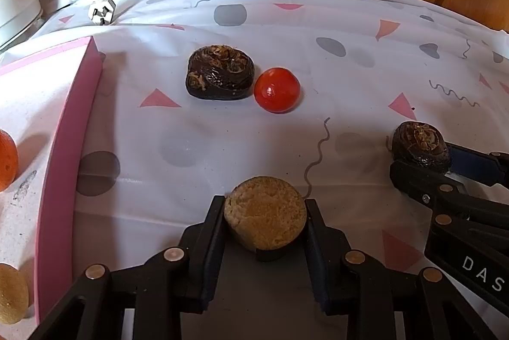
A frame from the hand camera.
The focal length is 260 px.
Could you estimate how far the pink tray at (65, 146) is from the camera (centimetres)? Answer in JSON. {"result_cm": 10.4}
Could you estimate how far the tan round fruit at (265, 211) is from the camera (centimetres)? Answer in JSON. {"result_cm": 9.9}
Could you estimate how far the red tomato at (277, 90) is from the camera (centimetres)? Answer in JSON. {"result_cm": 15.7}
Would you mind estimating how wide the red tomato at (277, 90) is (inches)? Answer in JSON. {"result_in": 1.2}
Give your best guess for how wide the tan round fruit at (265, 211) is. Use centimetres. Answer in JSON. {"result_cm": 3.1}
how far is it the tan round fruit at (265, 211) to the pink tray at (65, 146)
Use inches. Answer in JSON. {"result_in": 4.0}
